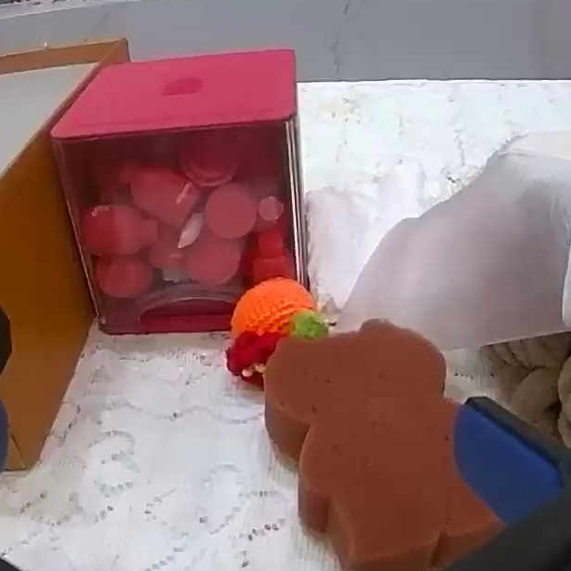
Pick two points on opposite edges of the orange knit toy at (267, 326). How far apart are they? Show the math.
Physical size ≈ 4.9 cm
Opposite edges: (226, 360), (309, 293)
Size in the image = √((309 − 226)² + (360 − 293)²) = 107 px
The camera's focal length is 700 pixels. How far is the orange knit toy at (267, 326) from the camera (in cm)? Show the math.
Depth = focal length × physical size / size in the image = 700 × 4.9 / 107 = 32.1 cm
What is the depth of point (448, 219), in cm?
30.7
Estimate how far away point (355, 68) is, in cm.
177.8
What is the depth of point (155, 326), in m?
0.37
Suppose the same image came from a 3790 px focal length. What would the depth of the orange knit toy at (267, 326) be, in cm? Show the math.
Depth = focal length × physical size / size in the image = 3790 × 4.9 / 107 = 173.6 cm
